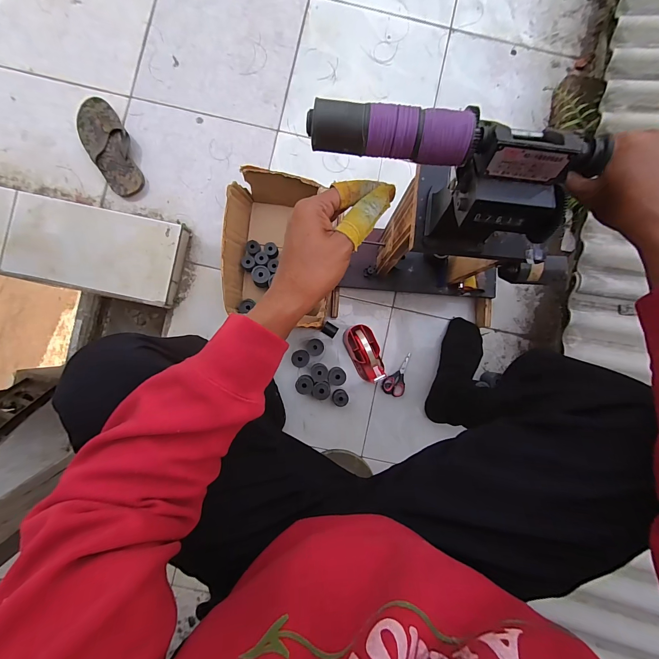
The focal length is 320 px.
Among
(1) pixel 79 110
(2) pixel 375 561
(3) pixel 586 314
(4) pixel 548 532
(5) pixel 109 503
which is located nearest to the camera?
(5) pixel 109 503

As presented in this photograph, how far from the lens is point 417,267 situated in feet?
2.532

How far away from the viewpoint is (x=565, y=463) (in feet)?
1.228

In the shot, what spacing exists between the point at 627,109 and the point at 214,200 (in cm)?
96.6

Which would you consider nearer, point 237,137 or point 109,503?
point 109,503

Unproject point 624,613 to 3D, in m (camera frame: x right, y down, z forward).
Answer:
(0.582, 0.561, 0.627)

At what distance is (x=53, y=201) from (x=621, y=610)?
4.938 feet

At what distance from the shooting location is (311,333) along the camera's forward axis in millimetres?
833

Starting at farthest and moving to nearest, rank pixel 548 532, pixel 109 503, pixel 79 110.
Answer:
1. pixel 79 110
2. pixel 548 532
3. pixel 109 503

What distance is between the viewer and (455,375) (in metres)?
0.802

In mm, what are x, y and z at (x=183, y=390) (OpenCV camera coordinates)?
(-130, 54, 285)

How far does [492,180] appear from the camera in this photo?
31.6 cm

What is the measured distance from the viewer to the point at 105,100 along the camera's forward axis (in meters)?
0.814

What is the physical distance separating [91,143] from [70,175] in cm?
9.8

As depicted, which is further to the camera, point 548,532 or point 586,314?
point 586,314

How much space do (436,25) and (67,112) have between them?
992 millimetres

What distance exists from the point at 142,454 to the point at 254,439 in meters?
0.217

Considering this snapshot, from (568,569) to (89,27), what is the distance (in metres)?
1.455

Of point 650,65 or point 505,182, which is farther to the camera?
point 650,65

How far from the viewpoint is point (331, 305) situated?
2.607ft

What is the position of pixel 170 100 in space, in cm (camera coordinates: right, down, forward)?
(-41.6, -59.8, 83.1)

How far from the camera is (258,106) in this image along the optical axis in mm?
834

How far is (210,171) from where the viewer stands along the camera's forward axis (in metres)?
0.837
